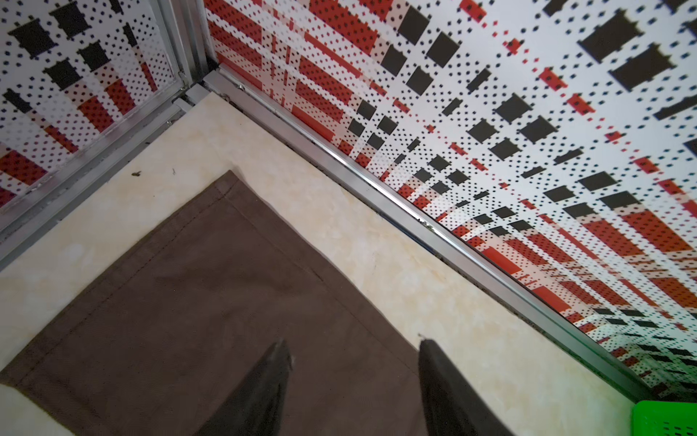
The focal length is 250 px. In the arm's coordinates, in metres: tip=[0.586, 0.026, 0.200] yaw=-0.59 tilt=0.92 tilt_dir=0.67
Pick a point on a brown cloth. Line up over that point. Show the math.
Brown cloth: pixel (136, 362)
Going straight down, the gripper lands at: (287, 334)
Error right in the image ~ -0.123 m
Error up in the image ~ -0.017 m
Image right, in the arm's axes = (cos(yaw), sin(yaw)) = (cos(-0.59), sin(-0.59)) = (0.831, -0.556)
Image up, in the arm's axes = (-sin(yaw), cos(yaw)) = (0.556, 0.831)
Move = error right * image right + error up * image up = -0.123 * (0.831, -0.556) + (-0.017) * (0.556, 0.831) = (-0.112, 0.054) m
Goal = tip + move = (0.586, 0.026) + (-0.112, 0.054) = (0.474, 0.080) m
Length of the move = sqrt((-0.112)**2 + 0.054**2) = 0.124 m
Lined up before moving (within 0.02 m)? 0.124 >= 0.02, so no
